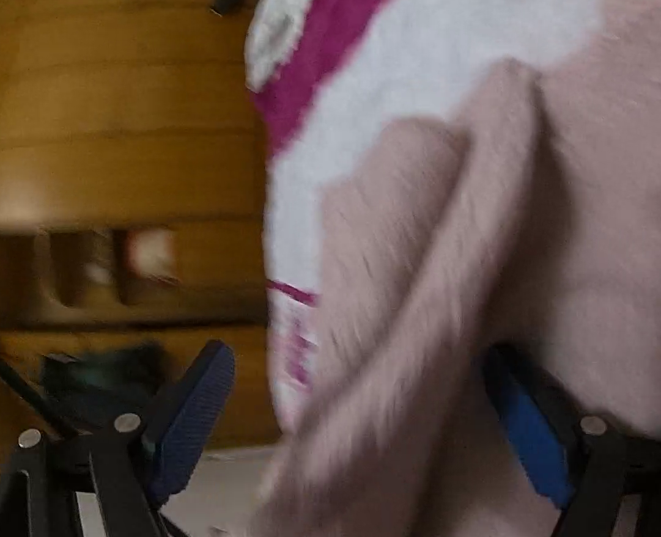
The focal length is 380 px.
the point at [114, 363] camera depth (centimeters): 171.5
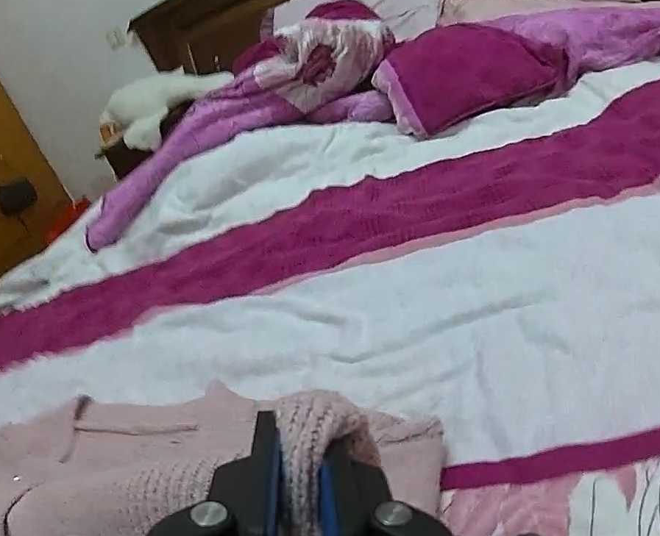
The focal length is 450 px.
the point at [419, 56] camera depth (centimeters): 56.7
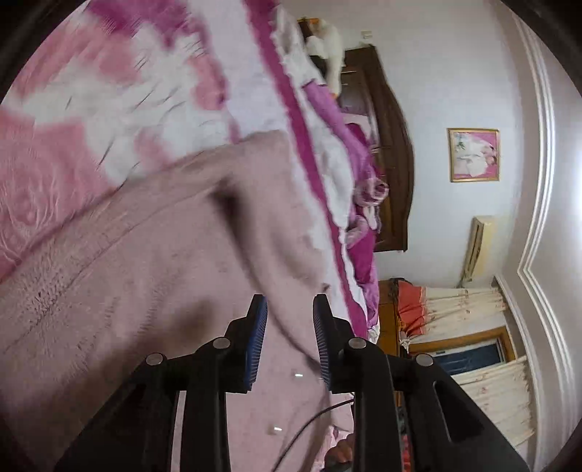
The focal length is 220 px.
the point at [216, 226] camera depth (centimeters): 15.5
